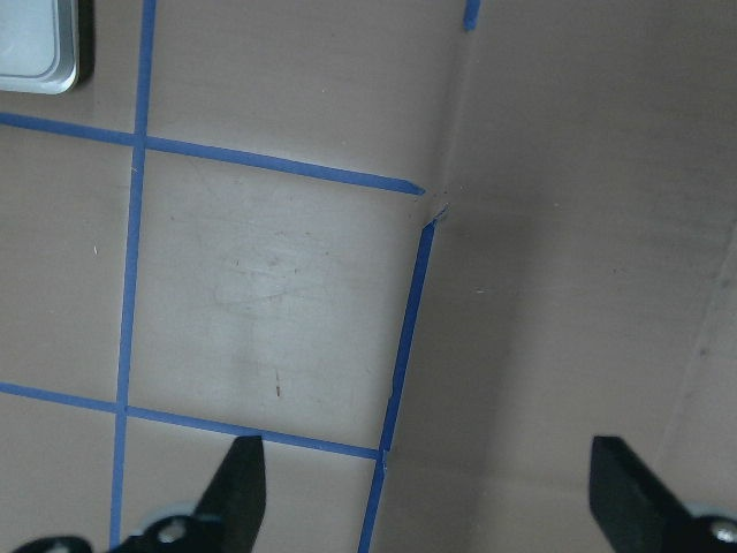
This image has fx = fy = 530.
- What's the range from the camera to the spot at pixel (344, 222)?
- I'd estimate 43.2 cm.
- how far away is the spot at pixel (381, 319) from the camera in this shot
- 44.8 cm.
- From this vantage point, how far off is the spot at pixel (69, 510)?
- Roughly 49.8 cm from the viewpoint.
- More than 63 cm between the camera and the spot at pixel (95, 318)? Answer yes or no.
- no
- What's the distance to the spot at pixel (119, 86) from the camera position?
- About 41.6 cm.
- depth of the spot at pixel (498, 339)
- Estimated at 44.7 cm.
- Straight-line distance, the spot at pixel (508, 531) to the spot at pixel (95, 318)?
- 41.3 cm
- How much distance separates the camera from the spot at pixel (508, 531)?
- 48.5 cm, roughly.
